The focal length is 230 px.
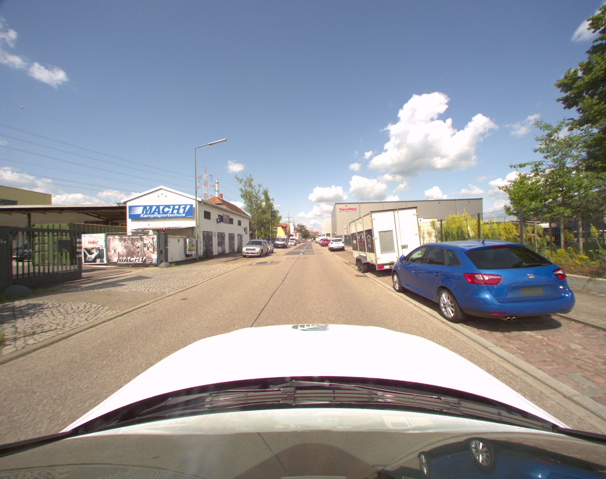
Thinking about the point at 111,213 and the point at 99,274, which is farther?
the point at 111,213

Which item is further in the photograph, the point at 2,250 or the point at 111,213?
the point at 111,213

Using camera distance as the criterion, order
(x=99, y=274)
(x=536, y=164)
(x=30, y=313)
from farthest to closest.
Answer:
(x=99, y=274), (x=536, y=164), (x=30, y=313)

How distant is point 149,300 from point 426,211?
61.7 meters

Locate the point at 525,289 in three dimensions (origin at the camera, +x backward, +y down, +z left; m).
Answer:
(-3.47, 0.78, -3.34)

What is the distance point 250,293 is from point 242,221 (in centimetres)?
2324

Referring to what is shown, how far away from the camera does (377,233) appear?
9192 mm

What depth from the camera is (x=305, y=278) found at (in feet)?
30.5

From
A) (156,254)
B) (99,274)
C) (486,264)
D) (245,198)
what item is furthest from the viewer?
(245,198)

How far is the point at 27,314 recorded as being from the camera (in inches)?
203

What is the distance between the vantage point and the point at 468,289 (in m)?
3.71

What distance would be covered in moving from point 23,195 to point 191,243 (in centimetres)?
4638

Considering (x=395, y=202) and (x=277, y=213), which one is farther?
(x=395, y=202)

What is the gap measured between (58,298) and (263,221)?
3455 cm

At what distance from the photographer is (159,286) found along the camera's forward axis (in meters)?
8.52

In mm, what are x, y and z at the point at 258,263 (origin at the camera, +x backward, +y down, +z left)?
(-16429, 1796, 3533)

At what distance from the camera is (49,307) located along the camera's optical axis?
5642 millimetres

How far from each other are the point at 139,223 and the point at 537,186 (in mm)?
23274

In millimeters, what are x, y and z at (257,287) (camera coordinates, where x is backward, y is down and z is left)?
(-7634, 1650, 1682)

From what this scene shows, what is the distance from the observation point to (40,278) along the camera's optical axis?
7.50 meters

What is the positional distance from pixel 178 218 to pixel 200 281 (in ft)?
31.7

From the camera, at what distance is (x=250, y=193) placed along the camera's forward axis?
38.3 metres

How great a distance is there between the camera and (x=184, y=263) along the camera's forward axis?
15298 mm
